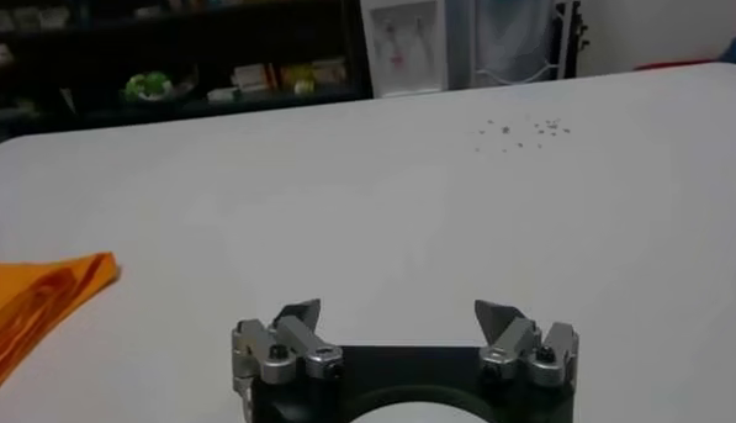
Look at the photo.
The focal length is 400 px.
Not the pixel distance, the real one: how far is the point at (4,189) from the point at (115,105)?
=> 165.9 cm
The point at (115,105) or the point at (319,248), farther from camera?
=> the point at (115,105)
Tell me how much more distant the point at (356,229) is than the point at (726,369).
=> 15.6 cm
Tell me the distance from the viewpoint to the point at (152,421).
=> 25.1 cm
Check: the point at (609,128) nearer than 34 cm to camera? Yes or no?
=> no
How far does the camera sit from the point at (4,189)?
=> 57.6 cm
